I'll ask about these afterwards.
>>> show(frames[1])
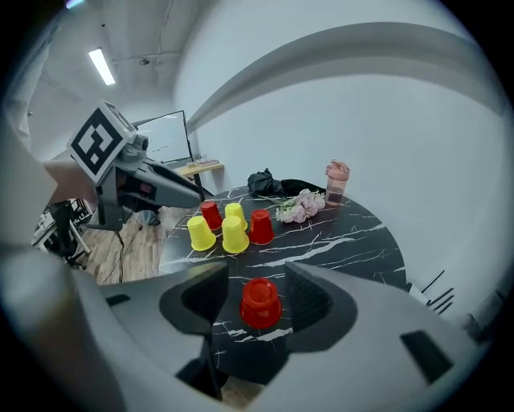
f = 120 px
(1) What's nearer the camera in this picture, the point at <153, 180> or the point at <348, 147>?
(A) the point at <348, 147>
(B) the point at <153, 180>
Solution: B
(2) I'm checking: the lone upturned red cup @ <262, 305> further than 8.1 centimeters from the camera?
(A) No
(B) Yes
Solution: B
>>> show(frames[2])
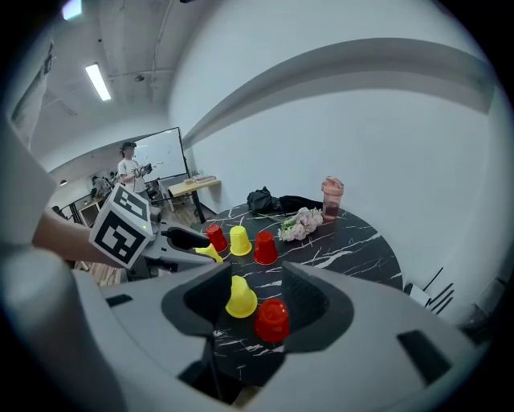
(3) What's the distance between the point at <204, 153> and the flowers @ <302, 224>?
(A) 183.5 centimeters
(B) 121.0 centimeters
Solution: A
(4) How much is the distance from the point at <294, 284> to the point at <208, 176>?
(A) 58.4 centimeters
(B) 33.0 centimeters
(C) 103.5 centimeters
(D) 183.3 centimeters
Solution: D
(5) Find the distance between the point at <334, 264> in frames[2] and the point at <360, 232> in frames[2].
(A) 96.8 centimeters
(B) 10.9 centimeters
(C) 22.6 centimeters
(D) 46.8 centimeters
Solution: C
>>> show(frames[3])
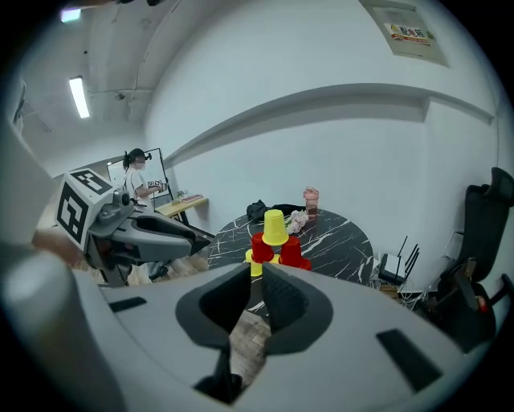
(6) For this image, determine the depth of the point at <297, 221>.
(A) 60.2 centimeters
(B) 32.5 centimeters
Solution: A
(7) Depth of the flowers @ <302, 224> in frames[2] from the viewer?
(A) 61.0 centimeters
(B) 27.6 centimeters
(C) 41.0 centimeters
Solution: C
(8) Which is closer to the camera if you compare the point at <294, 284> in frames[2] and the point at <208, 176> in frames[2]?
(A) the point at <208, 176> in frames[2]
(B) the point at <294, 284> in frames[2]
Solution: B
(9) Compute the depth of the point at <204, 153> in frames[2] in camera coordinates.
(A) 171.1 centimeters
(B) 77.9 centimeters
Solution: A
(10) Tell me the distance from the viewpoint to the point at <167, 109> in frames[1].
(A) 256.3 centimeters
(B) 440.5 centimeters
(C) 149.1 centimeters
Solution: A
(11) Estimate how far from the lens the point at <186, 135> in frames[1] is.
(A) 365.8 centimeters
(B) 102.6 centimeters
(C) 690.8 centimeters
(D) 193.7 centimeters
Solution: D
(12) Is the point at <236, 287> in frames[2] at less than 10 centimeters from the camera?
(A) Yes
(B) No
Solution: B
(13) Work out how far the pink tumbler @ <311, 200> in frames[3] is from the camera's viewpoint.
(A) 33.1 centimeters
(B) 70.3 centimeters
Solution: B
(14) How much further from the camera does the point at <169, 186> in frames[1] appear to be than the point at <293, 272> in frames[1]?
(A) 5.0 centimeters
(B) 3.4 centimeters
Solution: A
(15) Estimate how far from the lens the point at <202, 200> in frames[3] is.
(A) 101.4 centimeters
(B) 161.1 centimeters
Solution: B
